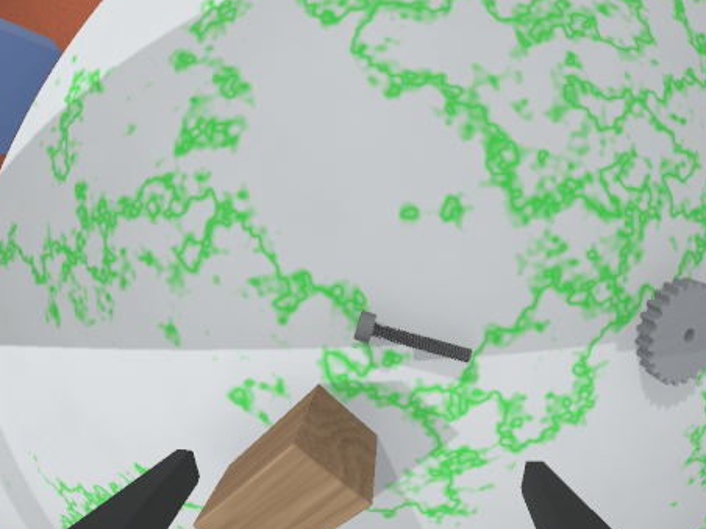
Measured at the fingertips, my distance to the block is 47 millimetres.
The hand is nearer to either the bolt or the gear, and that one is the bolt.
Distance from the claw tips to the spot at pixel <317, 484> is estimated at 43 millimetres.
